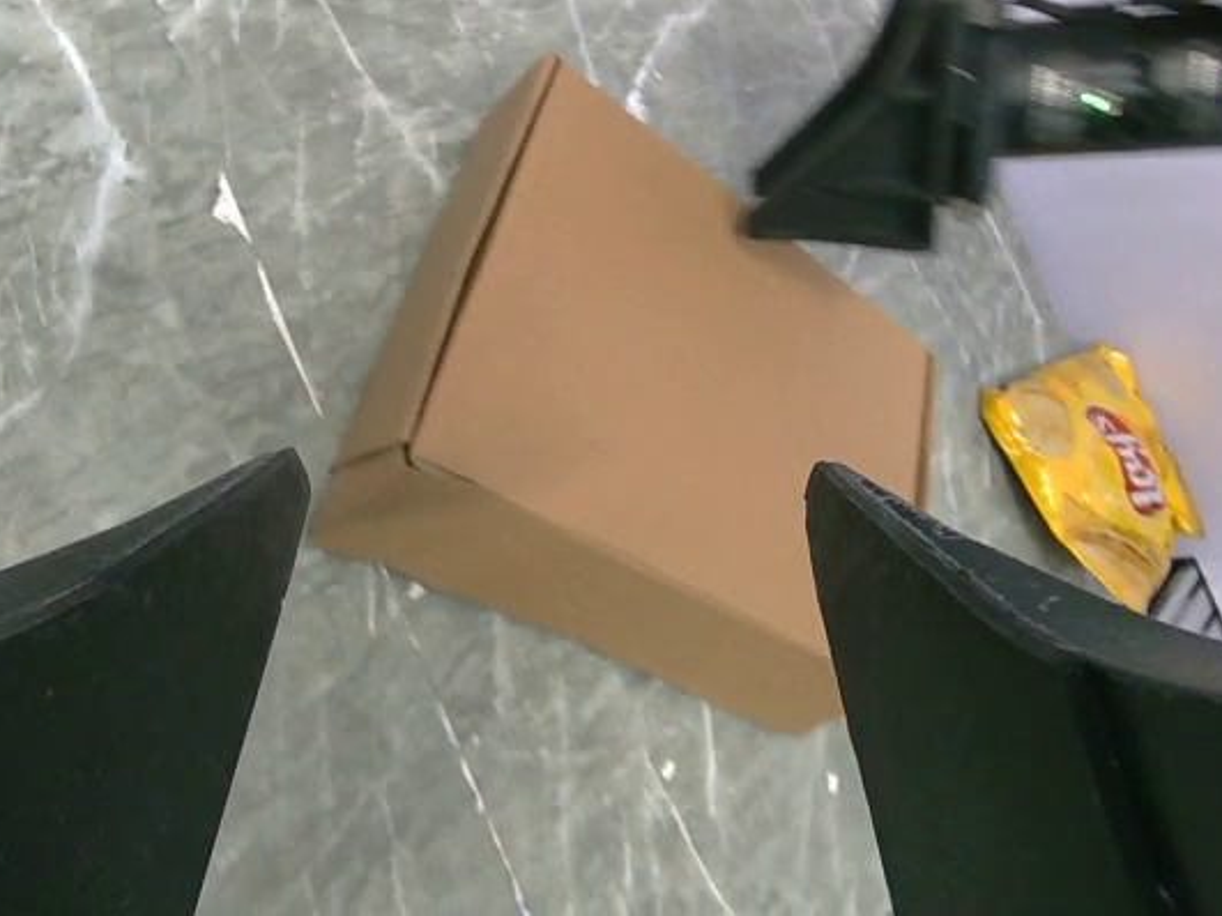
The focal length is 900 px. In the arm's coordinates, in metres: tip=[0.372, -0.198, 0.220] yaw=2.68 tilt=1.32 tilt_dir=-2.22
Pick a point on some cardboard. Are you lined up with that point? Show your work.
Cardboard: pixel (613, 387)
Where the gripper would land if it went straight down: (224, 599)
Error right in the image: about 0.112 m
Error up in the image: about 0.082 m
Image right, in the arm's axes = (cos(yaw), sin(yaw)) = (cos(2.68), sin(2.68)) = (-0.895, 0.445)
Image up, in the arm's axes = (-sin(yaw), cos(yaw)) = (-0.445, -0.895)
Move = error right * image right + error up * image up = 0.112 * (-0.895, 0.445) + 0.082 * (-0.445, -0.895) = (-0.137, -0.024) m
Target = tip + move = (0.372, -0.198) + (-0.137, -0.024) = (0.235, -0.222) m
Distance to move = sqrt((-0.137)^2 + (-0.024)^2) = 0.139 m
Lined up (within 0.02 m)? 0.139 >= 0.02, so no
